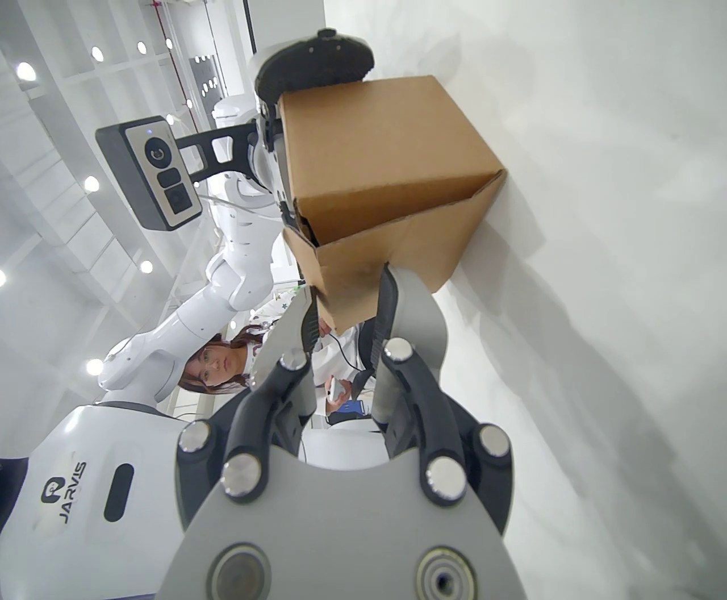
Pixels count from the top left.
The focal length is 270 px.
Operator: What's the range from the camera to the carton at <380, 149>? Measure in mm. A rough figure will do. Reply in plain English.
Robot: Approximately 111mm.
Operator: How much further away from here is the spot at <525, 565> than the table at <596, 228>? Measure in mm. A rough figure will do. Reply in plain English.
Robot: Close to 57mm.
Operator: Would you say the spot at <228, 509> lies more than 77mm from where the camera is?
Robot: no
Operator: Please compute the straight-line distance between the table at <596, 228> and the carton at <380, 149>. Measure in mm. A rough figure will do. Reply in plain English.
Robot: Estimated: 80mm.
